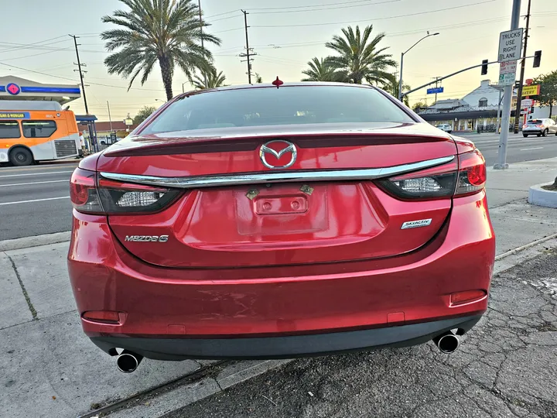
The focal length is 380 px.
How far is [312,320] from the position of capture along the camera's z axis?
1535 millimetres

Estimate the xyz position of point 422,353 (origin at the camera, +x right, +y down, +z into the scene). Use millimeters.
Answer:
(890, 895, 2365)

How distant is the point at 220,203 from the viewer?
1506mm

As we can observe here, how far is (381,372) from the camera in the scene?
86.1 inches

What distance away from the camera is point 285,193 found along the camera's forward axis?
58.9 inches

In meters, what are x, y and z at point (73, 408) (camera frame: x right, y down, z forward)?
(-1.06, 1.03, 1.97)

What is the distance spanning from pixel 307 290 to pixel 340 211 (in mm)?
339

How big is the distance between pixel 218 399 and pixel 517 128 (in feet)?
171

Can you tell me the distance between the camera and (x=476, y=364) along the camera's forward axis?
2225 millimetres

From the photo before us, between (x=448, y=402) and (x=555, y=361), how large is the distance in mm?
815

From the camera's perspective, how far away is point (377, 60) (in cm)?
2839

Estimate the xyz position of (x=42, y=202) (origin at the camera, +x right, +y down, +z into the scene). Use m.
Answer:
(-4.99, -0.14, 8.07)

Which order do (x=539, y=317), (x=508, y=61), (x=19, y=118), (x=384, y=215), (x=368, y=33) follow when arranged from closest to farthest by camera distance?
(x=384, y=215) < (x=539, y=317) < (x=508, y=61) < (x=19, y=118) < (x=368, y=33)

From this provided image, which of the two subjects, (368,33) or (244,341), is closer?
(244,341)

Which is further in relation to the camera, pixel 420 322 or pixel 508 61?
pixel 508 61

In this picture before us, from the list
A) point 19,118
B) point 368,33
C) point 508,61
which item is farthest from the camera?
point 368,33

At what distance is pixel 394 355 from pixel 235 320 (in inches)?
50.5

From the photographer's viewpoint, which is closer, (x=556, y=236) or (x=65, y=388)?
(x=65, y=388)

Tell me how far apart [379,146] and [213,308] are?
36.6 inches

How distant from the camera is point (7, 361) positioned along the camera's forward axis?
2361mm

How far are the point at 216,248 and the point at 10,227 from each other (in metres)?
5.88

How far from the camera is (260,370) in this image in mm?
2229

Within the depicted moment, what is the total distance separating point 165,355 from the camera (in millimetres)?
1623
